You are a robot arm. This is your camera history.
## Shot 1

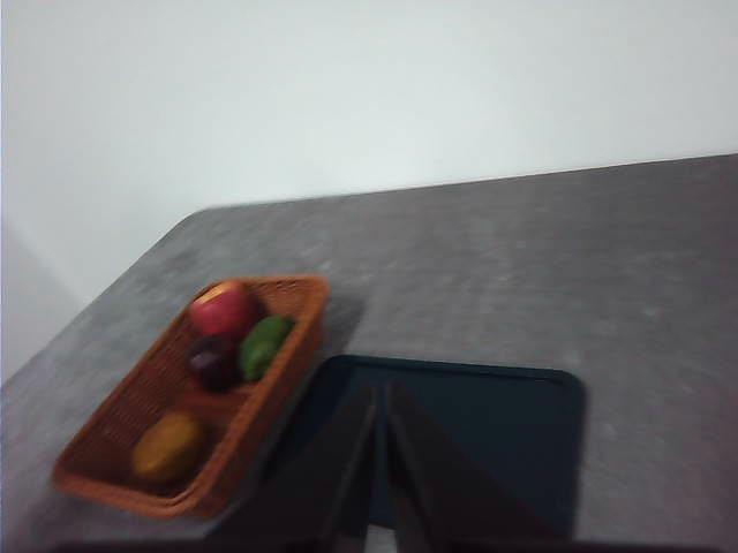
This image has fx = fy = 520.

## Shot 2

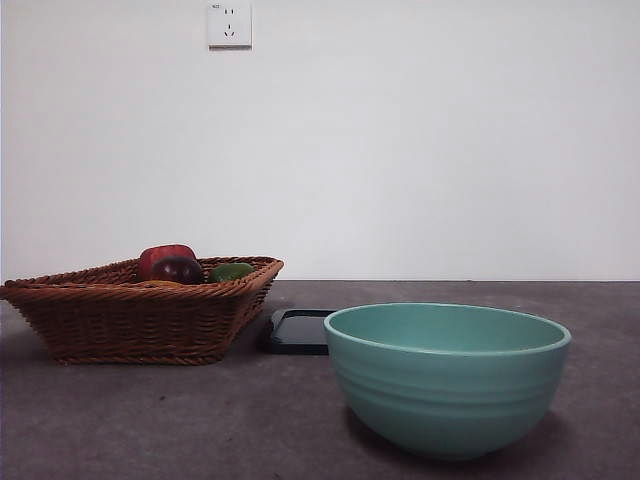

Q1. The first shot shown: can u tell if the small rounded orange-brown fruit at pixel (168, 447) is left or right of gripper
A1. left

